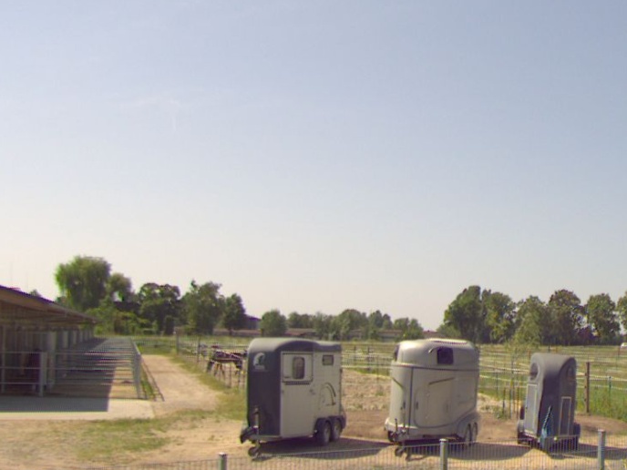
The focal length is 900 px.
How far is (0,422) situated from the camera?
2843 cm

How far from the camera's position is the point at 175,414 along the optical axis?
100 ft

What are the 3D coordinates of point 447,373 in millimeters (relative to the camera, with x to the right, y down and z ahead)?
(3416, 3423, 22892)

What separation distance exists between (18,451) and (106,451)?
1.90 metres

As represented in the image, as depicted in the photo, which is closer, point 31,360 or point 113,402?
point 113,402

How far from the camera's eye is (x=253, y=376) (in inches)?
884

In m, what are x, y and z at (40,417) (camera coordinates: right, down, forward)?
(-8.19, 5.48, 29.37)

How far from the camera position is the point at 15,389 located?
129ft

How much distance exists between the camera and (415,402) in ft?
74.1

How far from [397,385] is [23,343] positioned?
21.3 meters

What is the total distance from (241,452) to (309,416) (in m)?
1.88

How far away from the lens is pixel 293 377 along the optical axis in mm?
25538

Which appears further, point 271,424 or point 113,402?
point 113,402

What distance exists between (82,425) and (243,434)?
8.32 m

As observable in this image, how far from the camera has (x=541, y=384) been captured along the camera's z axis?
77.4 ft

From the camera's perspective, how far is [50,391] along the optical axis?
3924 centimetres

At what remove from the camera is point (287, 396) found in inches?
890

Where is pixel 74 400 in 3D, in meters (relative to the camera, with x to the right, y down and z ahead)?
(-8.78, 6.05, 35.78)

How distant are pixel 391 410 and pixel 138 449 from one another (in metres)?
6.29

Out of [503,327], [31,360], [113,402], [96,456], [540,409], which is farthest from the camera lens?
[31,360]

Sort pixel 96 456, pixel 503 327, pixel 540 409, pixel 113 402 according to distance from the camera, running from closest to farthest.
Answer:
1. pixel 96 456
2. pixel 540 409
3. pixel 503 327
4. pixel 113 402

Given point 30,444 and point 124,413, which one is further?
point 124,413

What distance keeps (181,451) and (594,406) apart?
65.8 ft
